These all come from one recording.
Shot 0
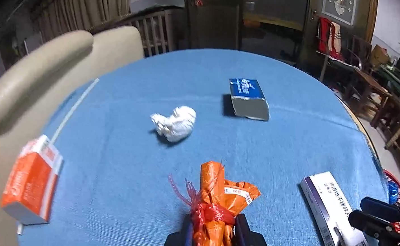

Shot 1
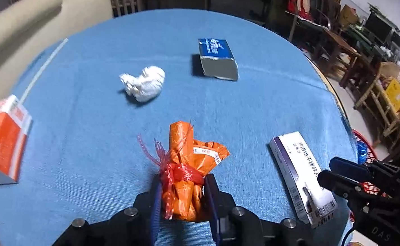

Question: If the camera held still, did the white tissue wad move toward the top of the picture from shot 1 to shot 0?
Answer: no

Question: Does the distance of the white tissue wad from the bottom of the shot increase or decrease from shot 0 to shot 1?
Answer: increase

